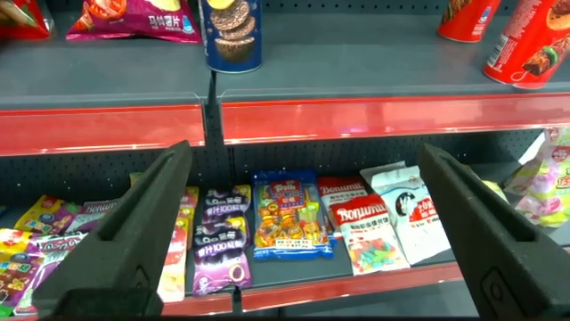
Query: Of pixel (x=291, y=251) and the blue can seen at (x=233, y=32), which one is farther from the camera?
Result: pixel (x=291, y=251)
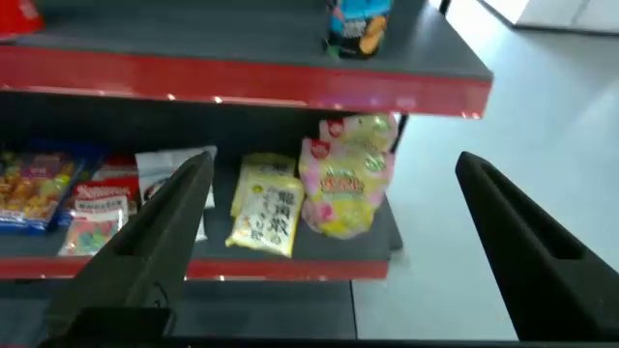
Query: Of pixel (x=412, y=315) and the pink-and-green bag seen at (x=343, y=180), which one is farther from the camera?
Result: pixel (x=412, y=315)
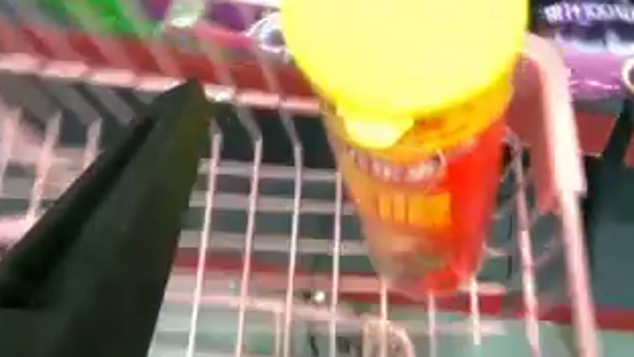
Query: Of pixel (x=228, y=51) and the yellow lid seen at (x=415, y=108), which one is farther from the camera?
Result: pixel (x=228, y=51)
